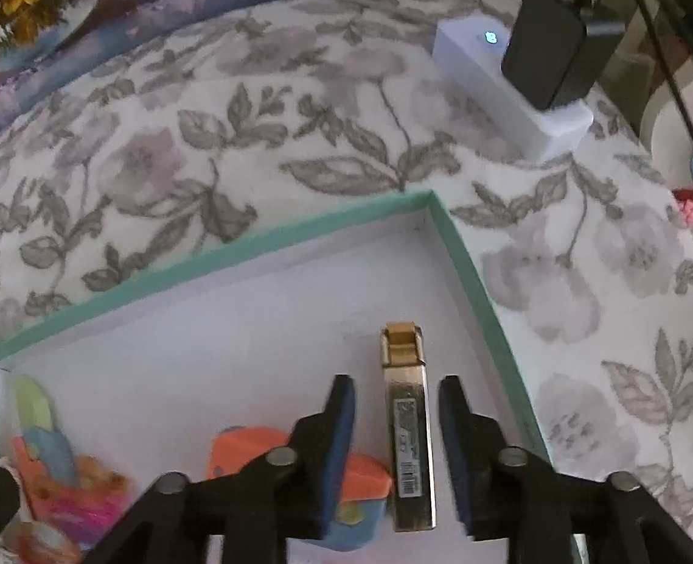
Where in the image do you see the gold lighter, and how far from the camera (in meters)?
(408, 431), 0.125 meters

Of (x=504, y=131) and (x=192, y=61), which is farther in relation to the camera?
(x=192, y=61)

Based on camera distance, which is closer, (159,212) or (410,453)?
(410,453)

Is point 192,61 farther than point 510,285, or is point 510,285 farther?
point 192,61

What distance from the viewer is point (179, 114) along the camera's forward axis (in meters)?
0.219

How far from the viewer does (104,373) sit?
160mm

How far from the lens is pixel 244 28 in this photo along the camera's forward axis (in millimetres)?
251

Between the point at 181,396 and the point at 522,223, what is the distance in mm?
187

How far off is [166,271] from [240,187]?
6.8cm

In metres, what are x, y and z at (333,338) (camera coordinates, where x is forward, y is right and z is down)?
(0.159, -0.006, 0.024)

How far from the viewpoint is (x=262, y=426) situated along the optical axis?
5.85 inches

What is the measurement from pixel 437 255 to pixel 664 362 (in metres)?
0.141

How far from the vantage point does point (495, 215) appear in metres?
0.178

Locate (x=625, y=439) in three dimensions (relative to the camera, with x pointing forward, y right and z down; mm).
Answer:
(133, 134, 78)

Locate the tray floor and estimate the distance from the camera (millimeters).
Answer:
(240, 320), 164 millimeters

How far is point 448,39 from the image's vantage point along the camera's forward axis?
0.642ft

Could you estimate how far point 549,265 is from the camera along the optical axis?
0.548 ft

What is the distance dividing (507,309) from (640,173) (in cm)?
14.9

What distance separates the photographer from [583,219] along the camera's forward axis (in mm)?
175
